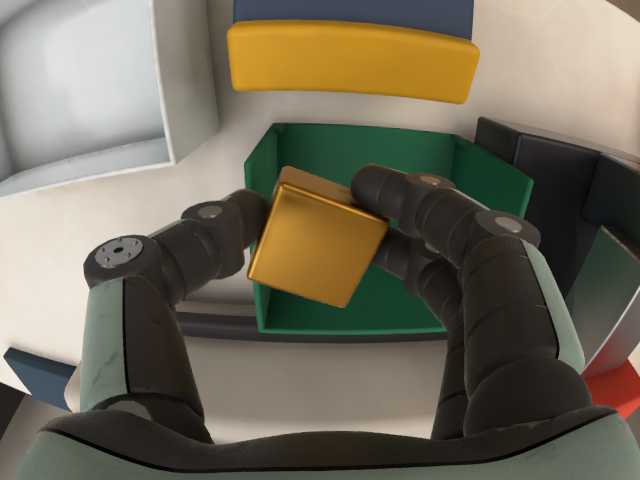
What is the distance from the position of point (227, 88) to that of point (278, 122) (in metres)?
0.057

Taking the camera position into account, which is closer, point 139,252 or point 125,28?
point 139,252

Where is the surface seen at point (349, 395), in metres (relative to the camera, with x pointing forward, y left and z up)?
(0.270, -0.026, -0.140)

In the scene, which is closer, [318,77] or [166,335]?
[166,335]

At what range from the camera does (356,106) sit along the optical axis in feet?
0.906

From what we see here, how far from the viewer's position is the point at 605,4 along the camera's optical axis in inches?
7.76

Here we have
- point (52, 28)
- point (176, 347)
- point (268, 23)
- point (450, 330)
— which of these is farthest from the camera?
point (52, 28)

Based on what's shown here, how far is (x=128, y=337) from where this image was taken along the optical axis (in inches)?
2.42

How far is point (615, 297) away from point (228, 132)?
0.348 m

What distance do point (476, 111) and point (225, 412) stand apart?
0.361 m

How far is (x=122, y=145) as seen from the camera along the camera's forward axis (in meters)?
0.281

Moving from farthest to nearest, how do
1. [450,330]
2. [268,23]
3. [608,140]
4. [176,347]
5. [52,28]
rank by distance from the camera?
[608,140], [52,28], [268,23], [450,330], [176,347]

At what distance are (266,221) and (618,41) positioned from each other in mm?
445

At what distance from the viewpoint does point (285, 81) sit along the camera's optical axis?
0.539ft

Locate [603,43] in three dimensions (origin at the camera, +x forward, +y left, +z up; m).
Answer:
(0.222, -0.323, 0.224)

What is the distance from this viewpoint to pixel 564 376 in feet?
0.133

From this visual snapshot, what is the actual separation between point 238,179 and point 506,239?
27.1cm

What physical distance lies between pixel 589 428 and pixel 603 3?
17.44 inches

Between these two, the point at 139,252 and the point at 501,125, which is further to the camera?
the point at 501,125

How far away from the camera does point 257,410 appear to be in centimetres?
25.1

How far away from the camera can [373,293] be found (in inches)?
10.78

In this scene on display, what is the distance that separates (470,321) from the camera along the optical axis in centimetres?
6.8

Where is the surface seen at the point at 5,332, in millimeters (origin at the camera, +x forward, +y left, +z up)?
(446, 672, -198)
